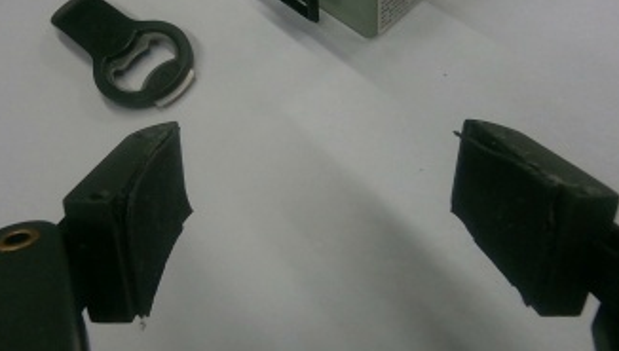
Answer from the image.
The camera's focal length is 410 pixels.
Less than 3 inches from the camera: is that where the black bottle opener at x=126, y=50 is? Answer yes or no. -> no
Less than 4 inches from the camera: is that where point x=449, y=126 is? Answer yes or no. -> no
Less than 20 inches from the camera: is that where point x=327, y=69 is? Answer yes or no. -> yes
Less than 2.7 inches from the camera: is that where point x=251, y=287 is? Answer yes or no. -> no
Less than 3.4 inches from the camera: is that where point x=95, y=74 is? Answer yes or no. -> no
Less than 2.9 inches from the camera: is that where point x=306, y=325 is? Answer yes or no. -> no
